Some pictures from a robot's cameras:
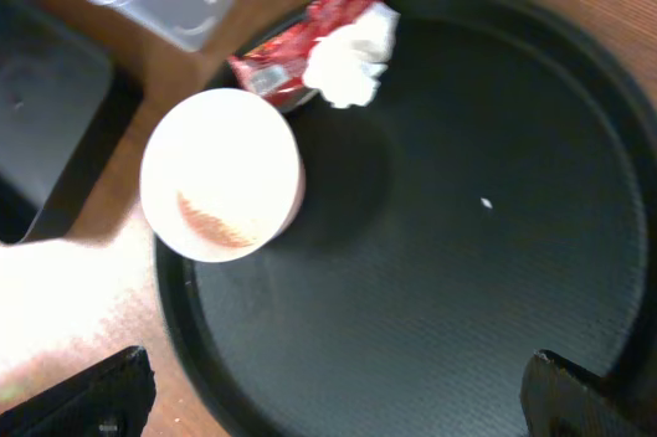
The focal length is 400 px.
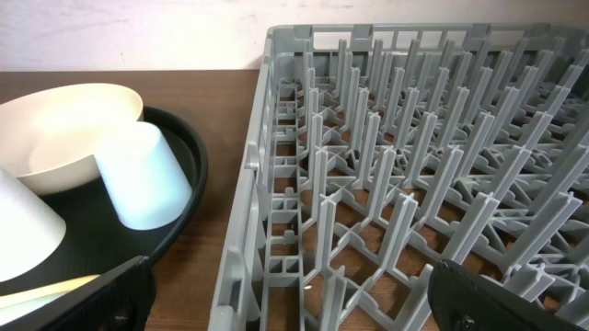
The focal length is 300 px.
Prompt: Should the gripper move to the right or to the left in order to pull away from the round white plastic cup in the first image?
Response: Right.

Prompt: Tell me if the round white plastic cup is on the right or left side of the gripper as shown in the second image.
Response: Left.

